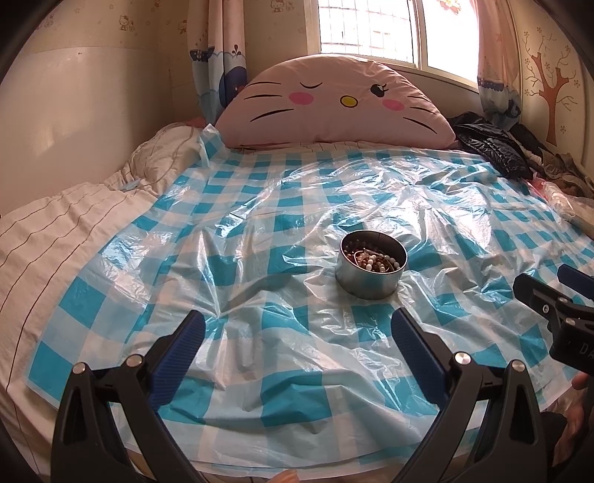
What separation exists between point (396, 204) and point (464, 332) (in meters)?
0.326

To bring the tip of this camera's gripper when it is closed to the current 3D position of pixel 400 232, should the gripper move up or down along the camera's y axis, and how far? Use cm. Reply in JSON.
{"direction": "up", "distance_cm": 6.4}

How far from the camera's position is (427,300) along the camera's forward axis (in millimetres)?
271

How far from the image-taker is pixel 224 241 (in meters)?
0.388

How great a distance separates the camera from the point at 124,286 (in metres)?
0.252

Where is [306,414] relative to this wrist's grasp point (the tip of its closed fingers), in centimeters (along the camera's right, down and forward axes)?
(0.7, 9.2, 1.1)

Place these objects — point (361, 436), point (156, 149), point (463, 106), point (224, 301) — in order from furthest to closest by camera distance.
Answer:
point (463, 106) → point (156, 149) → point (224, 301) → point (361, 436)

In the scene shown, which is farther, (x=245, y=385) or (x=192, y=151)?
(x=192, y=151)

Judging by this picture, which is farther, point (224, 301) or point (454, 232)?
point (454, 232)

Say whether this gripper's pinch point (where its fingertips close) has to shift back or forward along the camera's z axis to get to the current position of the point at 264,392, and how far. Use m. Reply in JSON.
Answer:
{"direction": "forward", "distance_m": 0.035}

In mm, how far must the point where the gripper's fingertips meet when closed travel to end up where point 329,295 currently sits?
166

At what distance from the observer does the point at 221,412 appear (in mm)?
160

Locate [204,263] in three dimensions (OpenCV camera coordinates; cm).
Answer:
(-14.9, 2.3, 34.2)

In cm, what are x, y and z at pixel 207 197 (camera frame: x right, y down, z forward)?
(-23.4, -13.3, 55.0)

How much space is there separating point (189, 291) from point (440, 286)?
36.5 centimetres

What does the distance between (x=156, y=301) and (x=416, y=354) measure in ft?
1.030

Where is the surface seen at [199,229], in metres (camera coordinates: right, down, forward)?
(-0.187, -0.038, 0.405)

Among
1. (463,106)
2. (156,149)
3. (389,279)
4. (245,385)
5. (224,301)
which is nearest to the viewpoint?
(245,385)

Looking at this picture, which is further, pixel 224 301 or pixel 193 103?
pixel 193 103

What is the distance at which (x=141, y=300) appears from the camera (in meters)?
0.260

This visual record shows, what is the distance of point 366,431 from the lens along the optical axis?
0.122 meters

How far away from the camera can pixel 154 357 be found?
0.067 metres

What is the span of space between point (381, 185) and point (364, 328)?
43.1 cm

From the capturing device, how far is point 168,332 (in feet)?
0.774

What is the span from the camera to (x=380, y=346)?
224mm

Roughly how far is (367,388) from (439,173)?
0.712 metres

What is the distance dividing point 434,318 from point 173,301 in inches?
13.59
